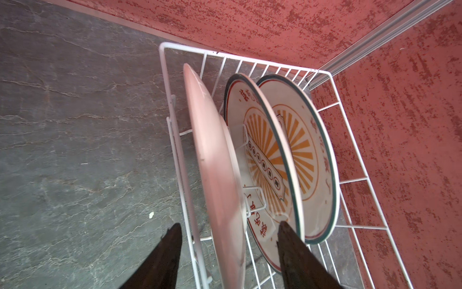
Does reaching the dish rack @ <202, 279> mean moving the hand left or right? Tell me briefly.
Hmm, left.
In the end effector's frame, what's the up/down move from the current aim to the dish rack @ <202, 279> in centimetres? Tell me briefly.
About 5.3 cm down.
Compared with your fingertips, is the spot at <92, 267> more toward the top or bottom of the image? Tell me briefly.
The spot at <92, 267> is closer to the bottom edge than the fingertips.
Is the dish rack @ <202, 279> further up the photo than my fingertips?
No.
